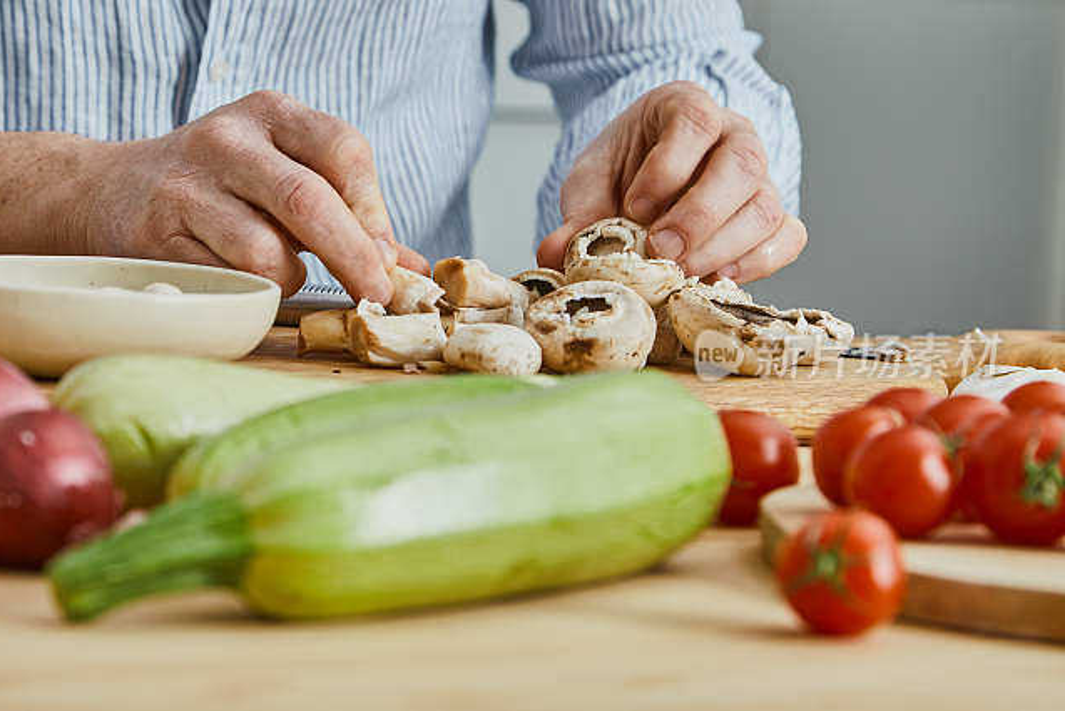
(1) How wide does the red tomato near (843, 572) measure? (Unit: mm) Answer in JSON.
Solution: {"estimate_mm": 43}
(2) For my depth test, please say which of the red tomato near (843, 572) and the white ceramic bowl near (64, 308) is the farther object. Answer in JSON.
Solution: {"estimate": "white ceramic bowl"}
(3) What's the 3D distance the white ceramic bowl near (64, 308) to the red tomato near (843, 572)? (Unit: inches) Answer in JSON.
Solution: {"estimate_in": 19.2}
